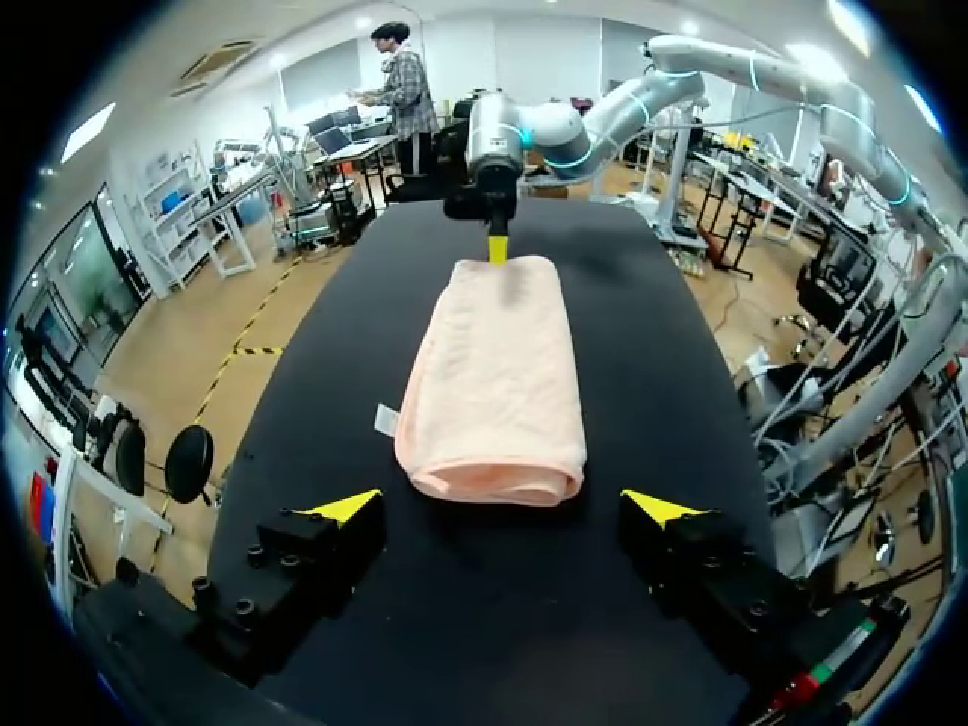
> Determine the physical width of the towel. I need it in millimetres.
186 mm
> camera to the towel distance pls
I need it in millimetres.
289 mm
